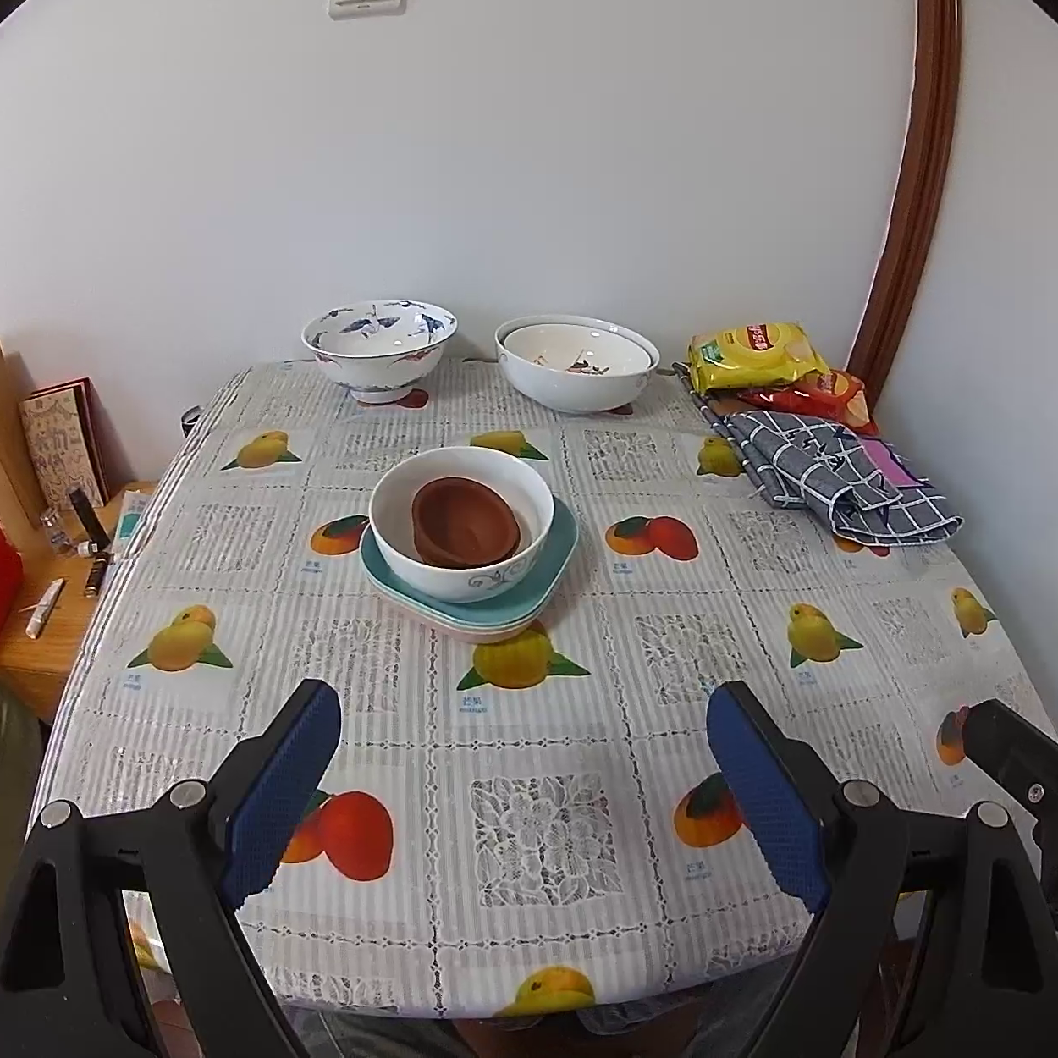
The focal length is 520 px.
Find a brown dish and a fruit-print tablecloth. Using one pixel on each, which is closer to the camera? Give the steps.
Brown dish: pixel (460, 519), depth ≈ 34.6 cm
Fruit-print tablecloth: pixel (559, 746), depth ≈ 29.9 cm
Compare the depths: 29.9 < 34.6
Closer: fruit-print tablecloth
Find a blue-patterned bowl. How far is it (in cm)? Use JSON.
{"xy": [379, 342], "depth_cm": 61.1}
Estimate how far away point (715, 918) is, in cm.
22.2
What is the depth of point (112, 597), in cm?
33.4
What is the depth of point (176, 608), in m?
0.338
